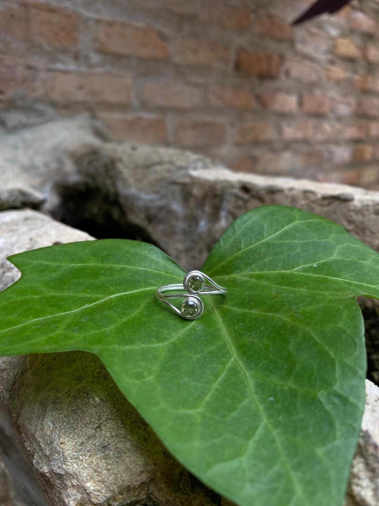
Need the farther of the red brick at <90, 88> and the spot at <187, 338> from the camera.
red brick at <90, 88>

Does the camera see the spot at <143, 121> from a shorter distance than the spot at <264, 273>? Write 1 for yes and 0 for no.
0

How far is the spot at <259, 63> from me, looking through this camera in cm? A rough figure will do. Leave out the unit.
198

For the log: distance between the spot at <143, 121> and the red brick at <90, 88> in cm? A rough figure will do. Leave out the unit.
19

